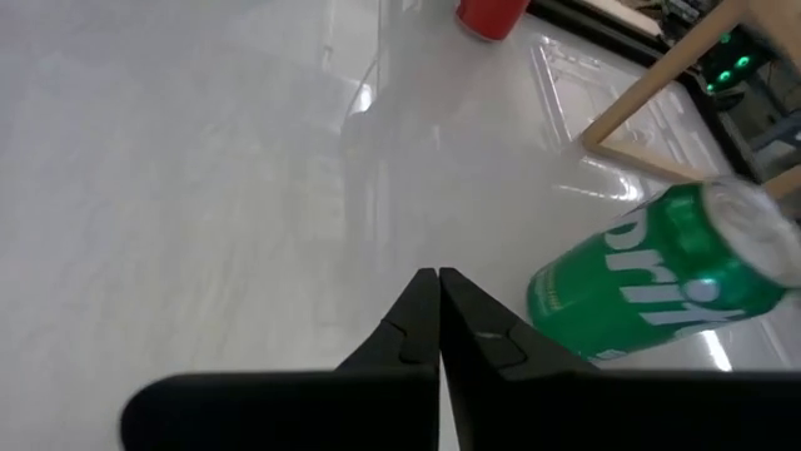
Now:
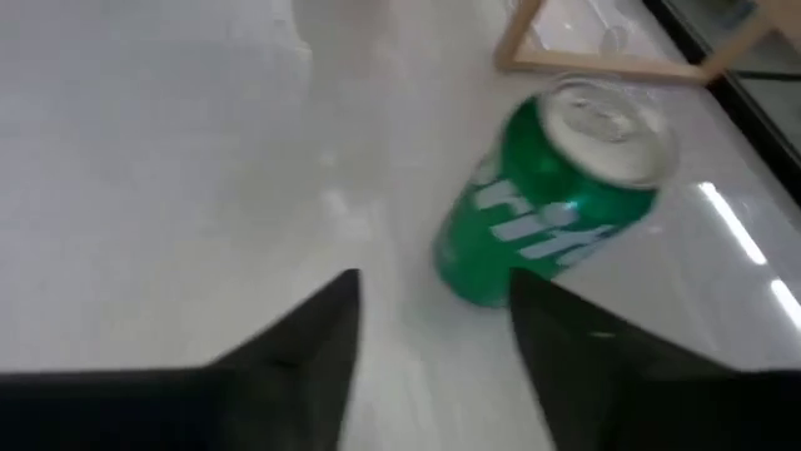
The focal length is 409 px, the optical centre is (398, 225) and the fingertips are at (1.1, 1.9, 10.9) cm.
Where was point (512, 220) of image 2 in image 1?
[649, 285]
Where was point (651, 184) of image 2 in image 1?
[788, 284]
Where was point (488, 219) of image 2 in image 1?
[620, 280]
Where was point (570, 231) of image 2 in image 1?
[702, 307]
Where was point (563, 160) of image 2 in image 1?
[722, 247]
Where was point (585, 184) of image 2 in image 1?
[731, 271]
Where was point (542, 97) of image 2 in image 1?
[700, 190]
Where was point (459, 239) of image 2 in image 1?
[571, 292]
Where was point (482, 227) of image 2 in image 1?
[610, 285]
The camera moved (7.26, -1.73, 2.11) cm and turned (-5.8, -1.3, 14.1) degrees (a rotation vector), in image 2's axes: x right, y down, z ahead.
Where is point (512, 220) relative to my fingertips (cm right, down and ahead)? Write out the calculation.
Match in image 1: (649, 285)
Lens distortion: small
With the camera's turn undone = (649, 285) rotated by (5.8, 1.3, -14.1) degrees = (663, 180)
Shift in x = 663 - 512 = 151 px
Pixels from centre = 663 - 398 = 265 px
Depth = (focal length * move right - pixels from centre * move ahead) / shift = (409 * 7.26 - 265 * 2.11) / 151 = (2969.34 - 559.15) / 151 = 2410.19 / 151 = 16.0 cm
Right of the camera = (x - centre x) * depth / focal length = (512 - 398) * 16.0 / 409 = 4.5 cm
Down from the camera = (y - centre y) * depth / focal length = (220 - 225) * 16.0 / 409 = -0.2 cm
Offset = (right, down, depth) - fingertips = (4.5, -0.2, 16.0) - (1.1, 1.9, 10.9) = (3.4, -2.1, 5.1) cm
Between the fingers? no
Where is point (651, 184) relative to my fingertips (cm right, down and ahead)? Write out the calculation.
Match in image 1: (788, 284)
Lens distortion: small
With the camera's turn undone = (788, 284) rotated by (5.8, 1.3, -14.1) degrees = (805, 143)
Shift in x = 805 - 651 = 154 px
Pixels from centre = 805 - 398 = 407 px
Depth = (focal length * move right - pixels from centre * move ahead) / shift = (409 * 7.26 - 407 * 2.11) / 154 = (2969.34 - 858.77) / 154 = 2110.57 / 154 = 13.7 cm
Right of the camera = (x - centre x) * depth / focal length = (651 - 398) * 13.7 / 409 = 8.5 cm
Down from the camera = (y - centre y) * depth / focal length = (184 - 225) * 13.7 / 409 = -1.4 cm
Offset = (right, down, depth) - fingertips = (8.5, -1.4, 13.7) - (1.1, 1.9, 10.9) = (7.4, -3.3, 2.8) cm
Between the fingers? no
